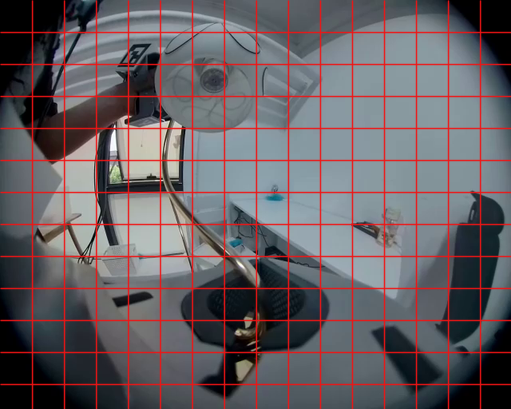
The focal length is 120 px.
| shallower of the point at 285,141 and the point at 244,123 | The point at 244,123. |
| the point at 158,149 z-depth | 1148 millimeters. |
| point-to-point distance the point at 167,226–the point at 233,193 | 863 millimeters. |
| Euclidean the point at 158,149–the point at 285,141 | 1534 millimeters. |
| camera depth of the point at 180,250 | 1267 millimeters. |
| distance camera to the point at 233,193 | 1148 millimeters. |
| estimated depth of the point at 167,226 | 1168 millimeters. |
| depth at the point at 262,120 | 1140 millimeters. |
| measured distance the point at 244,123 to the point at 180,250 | 1595 millimeters. |
